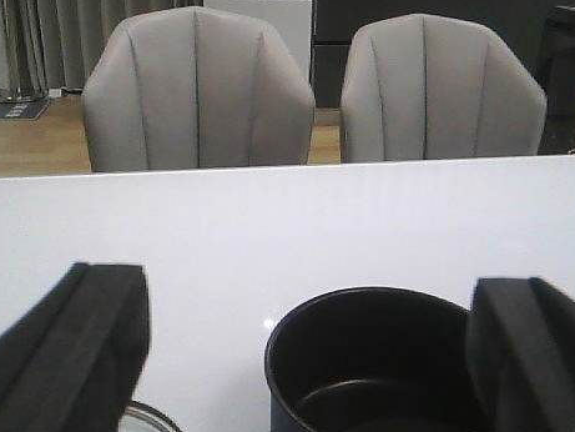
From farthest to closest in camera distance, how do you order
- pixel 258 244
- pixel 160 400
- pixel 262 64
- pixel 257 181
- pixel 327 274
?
pixel 262 64 → pixel 257 181 → pixel 258 244 → pixel 327 274 → pixel 160 400

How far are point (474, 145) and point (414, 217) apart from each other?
2.349ft

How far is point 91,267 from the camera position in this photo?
0.107m

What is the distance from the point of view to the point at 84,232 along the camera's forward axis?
0.740 metres

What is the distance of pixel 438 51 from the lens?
1404 millimetres

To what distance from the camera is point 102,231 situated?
29.29 inches

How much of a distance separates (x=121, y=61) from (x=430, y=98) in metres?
0.703

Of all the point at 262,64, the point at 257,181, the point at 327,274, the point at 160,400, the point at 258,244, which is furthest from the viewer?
the point at 262,64

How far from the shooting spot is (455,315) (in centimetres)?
44.9

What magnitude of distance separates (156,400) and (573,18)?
2217 mm

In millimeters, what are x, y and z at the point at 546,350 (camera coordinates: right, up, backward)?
(38, -20, -91)

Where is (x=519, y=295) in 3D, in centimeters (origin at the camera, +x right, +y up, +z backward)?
(3.8, -1.3, -10.2)

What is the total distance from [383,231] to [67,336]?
0.686m

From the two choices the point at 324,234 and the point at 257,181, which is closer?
the point at 324,234

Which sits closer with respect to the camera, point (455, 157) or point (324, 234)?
point (324, 234)

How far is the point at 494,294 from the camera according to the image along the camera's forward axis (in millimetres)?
103

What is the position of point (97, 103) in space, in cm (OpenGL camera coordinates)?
(-37.8, 22.6, -122.6)

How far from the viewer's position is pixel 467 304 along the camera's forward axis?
2.042 feet

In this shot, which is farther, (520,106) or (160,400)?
(520,106)

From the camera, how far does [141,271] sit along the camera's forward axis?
0.356 feet

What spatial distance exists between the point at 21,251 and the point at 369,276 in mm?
385

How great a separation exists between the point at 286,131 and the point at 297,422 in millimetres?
1012

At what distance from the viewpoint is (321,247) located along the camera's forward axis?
71.9 cm
